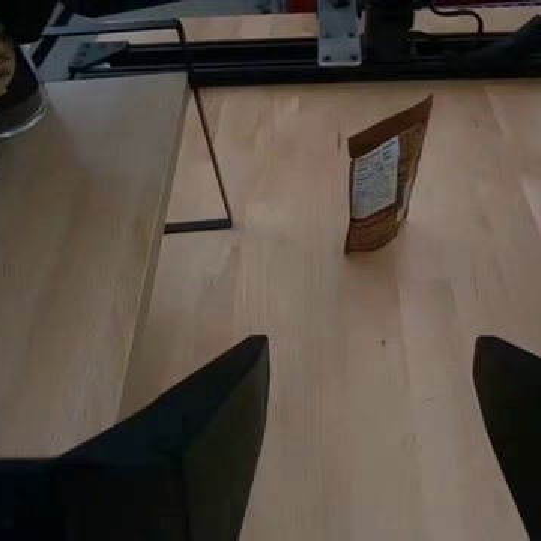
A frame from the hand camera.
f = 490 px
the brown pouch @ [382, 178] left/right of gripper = right
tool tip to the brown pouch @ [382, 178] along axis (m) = 0.262
